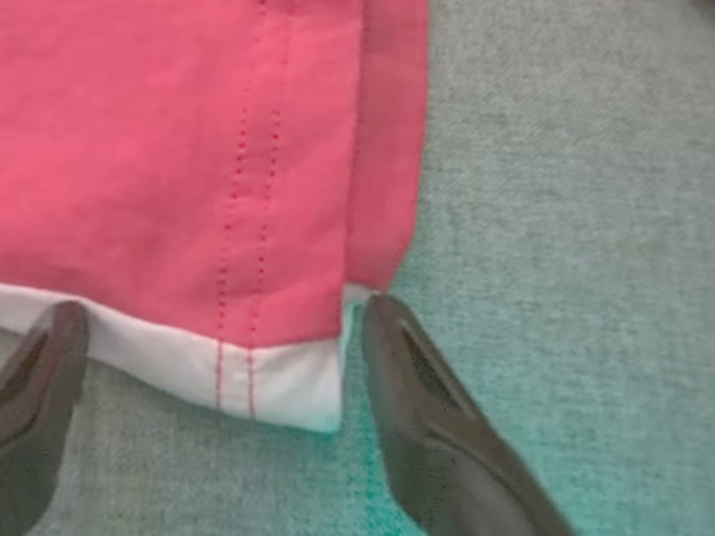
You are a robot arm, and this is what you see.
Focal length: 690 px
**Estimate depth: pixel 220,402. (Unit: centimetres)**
10.1 cm

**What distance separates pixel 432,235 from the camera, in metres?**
0.124 m

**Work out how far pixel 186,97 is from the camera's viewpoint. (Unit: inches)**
4.5 in

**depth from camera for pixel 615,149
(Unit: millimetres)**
140 mm

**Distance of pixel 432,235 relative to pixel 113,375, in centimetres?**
5.9 cm

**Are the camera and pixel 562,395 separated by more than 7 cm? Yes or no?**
yes

